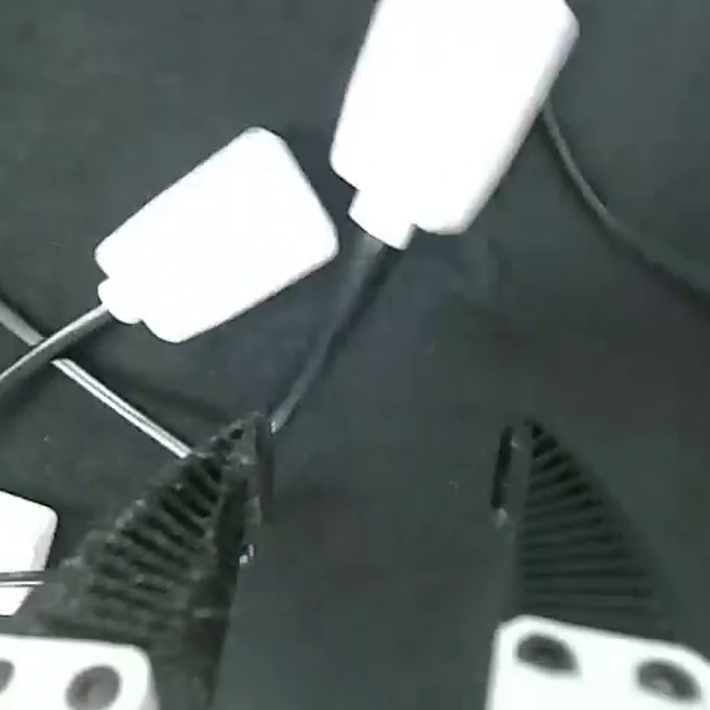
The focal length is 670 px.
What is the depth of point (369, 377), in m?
0.19
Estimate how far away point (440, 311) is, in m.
0.18
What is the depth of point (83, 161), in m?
0.17
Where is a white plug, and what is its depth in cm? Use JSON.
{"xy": [456, 74], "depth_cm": 13.5}
